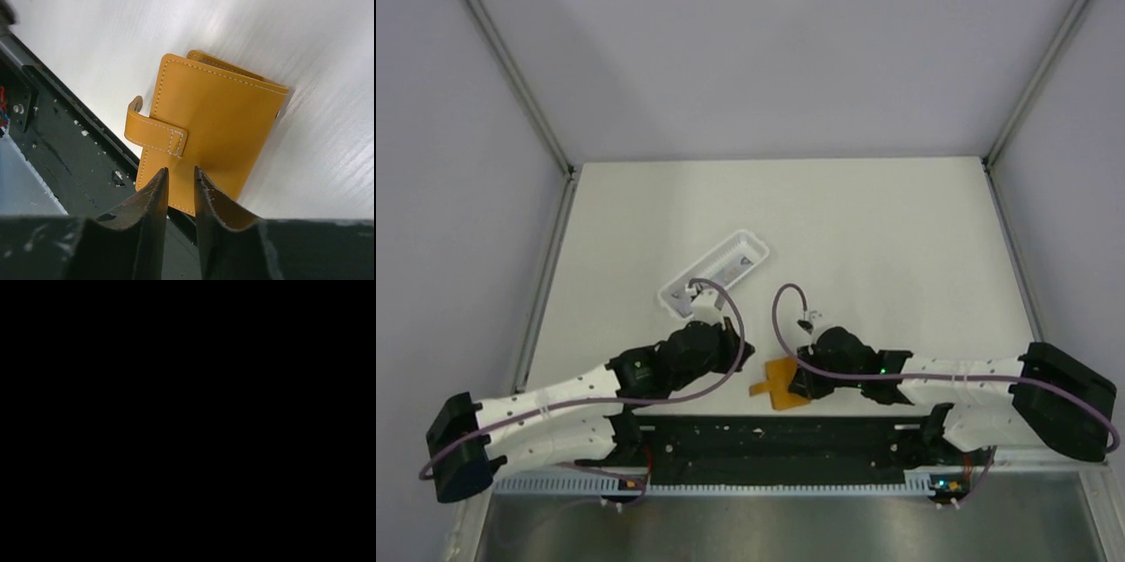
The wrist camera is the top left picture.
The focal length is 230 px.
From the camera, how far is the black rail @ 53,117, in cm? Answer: It's roughly 27.7 centimetres from the lens.
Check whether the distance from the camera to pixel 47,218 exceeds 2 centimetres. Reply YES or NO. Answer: YES
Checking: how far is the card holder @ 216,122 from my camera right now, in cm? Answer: Roughly 13.6 centimetres.
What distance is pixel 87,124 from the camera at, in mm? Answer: 250 millimetres, roughly.
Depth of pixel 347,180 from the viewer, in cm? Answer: Roughly 13.1 centimetres.
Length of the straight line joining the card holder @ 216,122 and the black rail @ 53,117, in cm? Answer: approx 23.0 centimetres
